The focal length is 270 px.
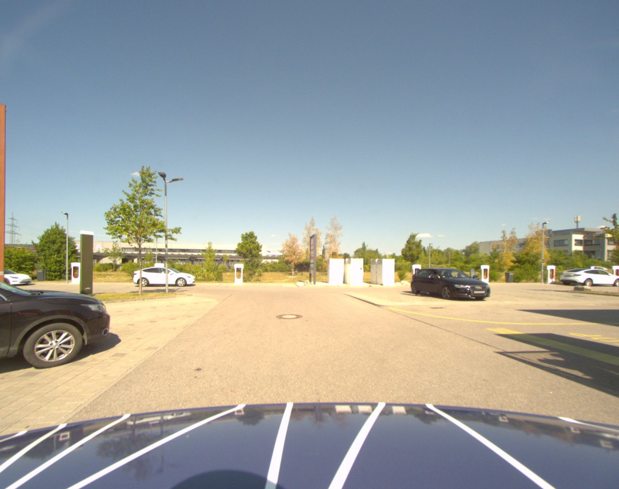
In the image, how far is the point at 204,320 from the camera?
8.10 m

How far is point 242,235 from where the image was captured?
100 ft

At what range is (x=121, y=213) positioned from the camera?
11799 mm

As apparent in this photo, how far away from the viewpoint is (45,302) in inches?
170

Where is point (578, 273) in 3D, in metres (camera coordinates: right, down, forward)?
(24.49, 2.74, 26.69)

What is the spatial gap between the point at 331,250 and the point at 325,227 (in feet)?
12.4

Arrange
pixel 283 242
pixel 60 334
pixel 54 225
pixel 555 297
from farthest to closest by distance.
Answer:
pixel 283 242 → pixel 54 225 → pixel 555 297 → pixel 60 334

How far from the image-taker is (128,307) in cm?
1011

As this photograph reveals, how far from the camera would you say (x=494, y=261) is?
61.9 meters

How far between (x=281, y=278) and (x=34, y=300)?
25892mm

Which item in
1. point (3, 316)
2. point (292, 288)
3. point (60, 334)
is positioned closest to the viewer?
point (3, 316)

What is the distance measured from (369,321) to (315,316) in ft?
5.92

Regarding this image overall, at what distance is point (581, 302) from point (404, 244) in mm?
23409

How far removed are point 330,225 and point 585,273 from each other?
28.3m

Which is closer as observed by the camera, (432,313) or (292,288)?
(432,313)

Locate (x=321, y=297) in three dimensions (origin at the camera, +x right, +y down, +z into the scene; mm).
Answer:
(528, 2697, 13598)

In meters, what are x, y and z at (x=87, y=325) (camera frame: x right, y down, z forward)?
(-3.74, 1.35, 4.20)

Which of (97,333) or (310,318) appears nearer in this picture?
(97,333)

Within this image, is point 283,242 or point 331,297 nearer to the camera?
point 331,297

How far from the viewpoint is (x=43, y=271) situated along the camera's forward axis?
22.2 meters

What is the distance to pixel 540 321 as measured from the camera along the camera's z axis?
8032 mm

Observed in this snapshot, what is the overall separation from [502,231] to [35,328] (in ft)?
213

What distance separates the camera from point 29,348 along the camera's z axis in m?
3.53
